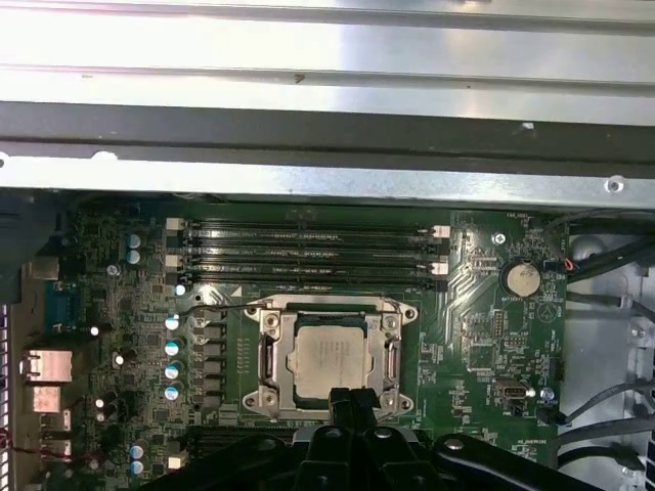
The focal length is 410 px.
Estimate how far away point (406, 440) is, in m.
0.12
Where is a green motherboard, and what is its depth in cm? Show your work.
Position in the image: (174, 367)
Edges: (85, 347), (563, 316)
Apparent size = sqrt((563 - 85)**2 + (347 - 316)**2) = 479 px
Actual size ~ 28.7 cm
Distance = focal length * actual size / apparent size = 410 * 28.7 / 479 = 24.6 cm
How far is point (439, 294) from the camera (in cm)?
24.6
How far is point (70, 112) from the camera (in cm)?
8.8
